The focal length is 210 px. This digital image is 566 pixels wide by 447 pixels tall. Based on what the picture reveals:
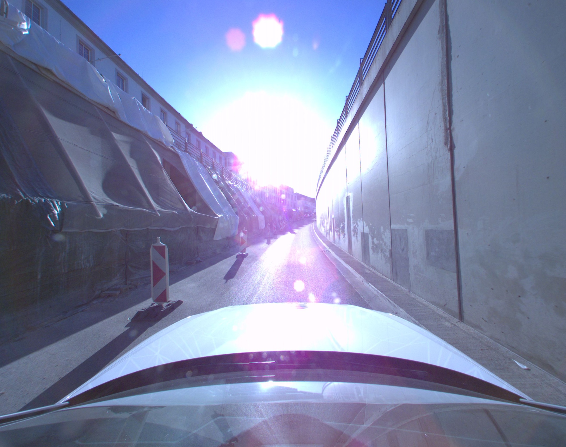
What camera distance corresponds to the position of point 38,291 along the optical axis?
344cm

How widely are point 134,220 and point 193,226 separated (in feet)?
9.78

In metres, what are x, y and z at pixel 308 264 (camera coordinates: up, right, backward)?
(-1.50, 0.78, -7.63)

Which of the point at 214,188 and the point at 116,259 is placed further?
the point at 214,188

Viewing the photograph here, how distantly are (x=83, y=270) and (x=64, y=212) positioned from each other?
1202mm

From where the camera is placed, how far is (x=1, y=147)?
134 inches

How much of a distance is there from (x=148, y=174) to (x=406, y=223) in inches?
305

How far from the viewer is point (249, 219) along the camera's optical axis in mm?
17465

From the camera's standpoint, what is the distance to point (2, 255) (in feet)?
9.78

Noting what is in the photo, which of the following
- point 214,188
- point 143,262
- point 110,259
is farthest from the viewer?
point 214,188

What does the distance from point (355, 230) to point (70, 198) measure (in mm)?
7806

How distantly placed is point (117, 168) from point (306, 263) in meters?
6.49

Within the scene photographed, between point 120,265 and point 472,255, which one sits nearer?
point 472,255

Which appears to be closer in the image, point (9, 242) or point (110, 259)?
point (9, 242)

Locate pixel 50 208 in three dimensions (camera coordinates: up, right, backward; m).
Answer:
(0.23, -3.88, -3.48)

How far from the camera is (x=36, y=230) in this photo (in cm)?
325

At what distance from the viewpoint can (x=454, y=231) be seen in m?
3.00

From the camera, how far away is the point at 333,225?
13.1 meters

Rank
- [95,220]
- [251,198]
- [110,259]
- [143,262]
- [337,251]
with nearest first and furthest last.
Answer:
1. [95,220]
2. [110,259]
3. [143,262]
4. [337,251]
5. [251,198]

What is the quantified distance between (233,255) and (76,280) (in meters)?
6.17

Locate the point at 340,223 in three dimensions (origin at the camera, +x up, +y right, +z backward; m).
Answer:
(-0.07, 2.71, -10.64)

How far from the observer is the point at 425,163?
359 centimetres

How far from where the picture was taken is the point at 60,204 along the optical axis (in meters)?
3.66
